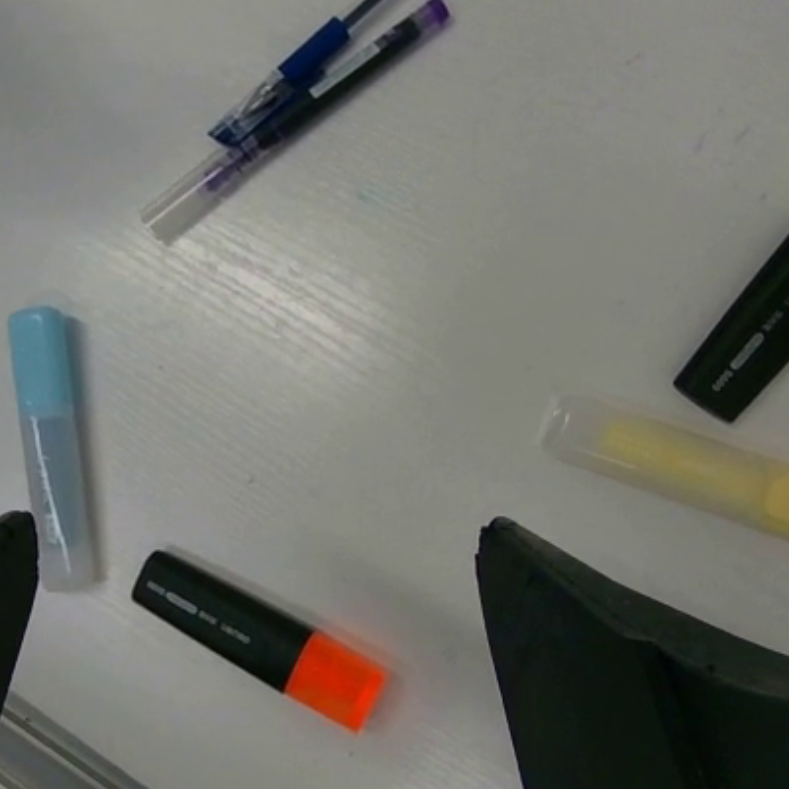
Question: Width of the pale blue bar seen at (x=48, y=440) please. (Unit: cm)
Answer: 2.3 centimetres

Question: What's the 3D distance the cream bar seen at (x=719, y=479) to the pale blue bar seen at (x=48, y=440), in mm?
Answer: 252 millimetres

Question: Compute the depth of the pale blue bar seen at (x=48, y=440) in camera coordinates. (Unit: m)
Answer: 0.317 metres

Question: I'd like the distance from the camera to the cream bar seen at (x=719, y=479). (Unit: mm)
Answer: 261 millimetres

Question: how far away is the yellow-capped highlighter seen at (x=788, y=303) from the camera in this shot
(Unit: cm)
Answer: 25.4 centimetres

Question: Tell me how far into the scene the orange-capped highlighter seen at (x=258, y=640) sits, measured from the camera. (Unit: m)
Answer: 0.296 metres

